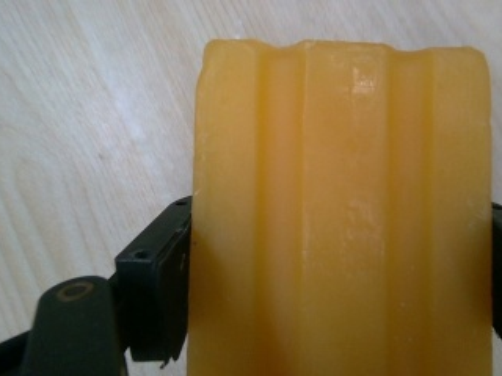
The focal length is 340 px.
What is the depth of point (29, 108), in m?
0.112
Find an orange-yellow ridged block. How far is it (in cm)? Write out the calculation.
Pixel: (342, 212)
Edge pixels: (192, 207), (490, 207)
Size in pixels = 490 - 192 = 298 px
Real size ≈ 6.5 cm
Depth = focal length * real size / size in pixels = 340 * 6.5 / 298 = 7.4 cm
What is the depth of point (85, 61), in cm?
11.4
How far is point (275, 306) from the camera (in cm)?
7.2
